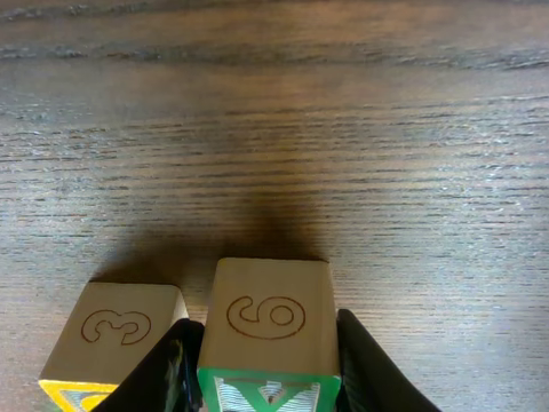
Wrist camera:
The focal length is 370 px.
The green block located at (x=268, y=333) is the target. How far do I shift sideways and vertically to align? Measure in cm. right: 0.4 centimeters, up: 1.4 centimeters
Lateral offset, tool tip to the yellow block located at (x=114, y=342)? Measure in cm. left: 3.5 centimeters
